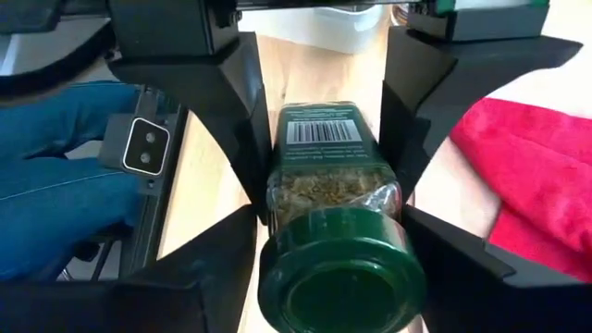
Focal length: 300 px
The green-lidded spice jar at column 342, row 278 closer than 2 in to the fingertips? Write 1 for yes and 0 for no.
1

